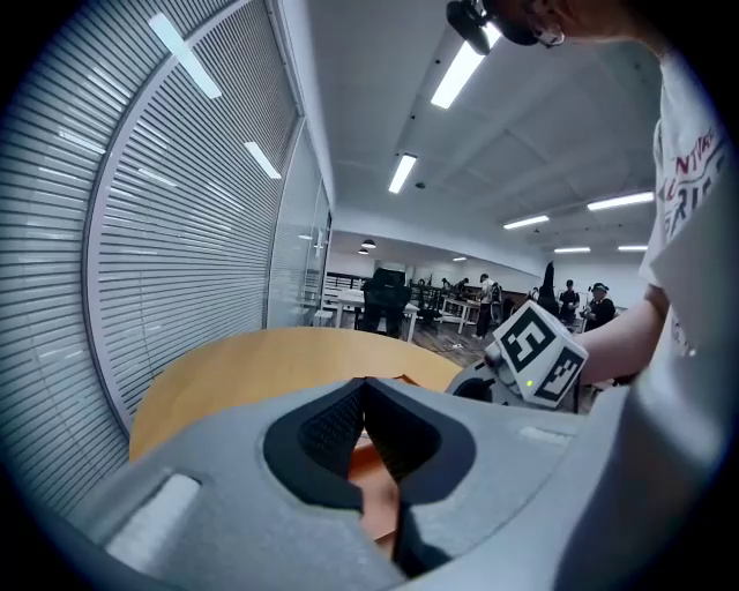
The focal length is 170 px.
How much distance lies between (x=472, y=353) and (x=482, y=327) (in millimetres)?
1409

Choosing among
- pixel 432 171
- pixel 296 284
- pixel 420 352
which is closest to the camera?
pixel 420 352

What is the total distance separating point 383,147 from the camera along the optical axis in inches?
110.74

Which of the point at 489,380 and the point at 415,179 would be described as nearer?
the point at 489,380

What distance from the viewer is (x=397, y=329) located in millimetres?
1929

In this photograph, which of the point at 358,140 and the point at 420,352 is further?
the point at 358,140

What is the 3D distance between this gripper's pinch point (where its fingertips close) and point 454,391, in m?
0.173

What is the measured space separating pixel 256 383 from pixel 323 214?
3159mm

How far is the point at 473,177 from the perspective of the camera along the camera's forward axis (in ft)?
10.472

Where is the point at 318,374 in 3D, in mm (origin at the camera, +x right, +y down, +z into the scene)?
(-156, 255, 506)

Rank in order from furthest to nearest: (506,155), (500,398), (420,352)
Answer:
(506,155) > (420,352) > (500,398)

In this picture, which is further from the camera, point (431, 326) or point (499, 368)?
point (431, 326)

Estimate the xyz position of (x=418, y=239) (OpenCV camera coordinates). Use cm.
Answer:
(138.9, -147.8, 454.6)

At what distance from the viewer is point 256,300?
3.615 feet

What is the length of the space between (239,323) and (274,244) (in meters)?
0.624

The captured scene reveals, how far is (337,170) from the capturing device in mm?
3607

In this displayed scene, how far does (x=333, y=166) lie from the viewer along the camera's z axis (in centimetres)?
298.7

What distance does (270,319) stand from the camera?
1296mm

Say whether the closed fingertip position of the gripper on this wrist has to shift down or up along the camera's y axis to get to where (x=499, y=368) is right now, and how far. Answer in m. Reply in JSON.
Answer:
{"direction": "down", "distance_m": 0.035}

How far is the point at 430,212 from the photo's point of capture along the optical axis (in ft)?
14.532

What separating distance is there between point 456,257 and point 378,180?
3248 millimetres

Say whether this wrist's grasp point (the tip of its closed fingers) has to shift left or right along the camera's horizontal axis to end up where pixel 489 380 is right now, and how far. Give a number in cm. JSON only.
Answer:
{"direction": "right", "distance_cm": 14.2}

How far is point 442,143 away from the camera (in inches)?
98.90

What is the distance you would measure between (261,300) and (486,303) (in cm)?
438.5

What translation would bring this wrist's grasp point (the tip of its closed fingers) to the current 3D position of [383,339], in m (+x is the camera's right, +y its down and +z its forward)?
(0.078, 0.196, 0.798)

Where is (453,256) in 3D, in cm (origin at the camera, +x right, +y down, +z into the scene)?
(264.2, -113.4, 501.0)

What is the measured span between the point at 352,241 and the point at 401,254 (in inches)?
59.84
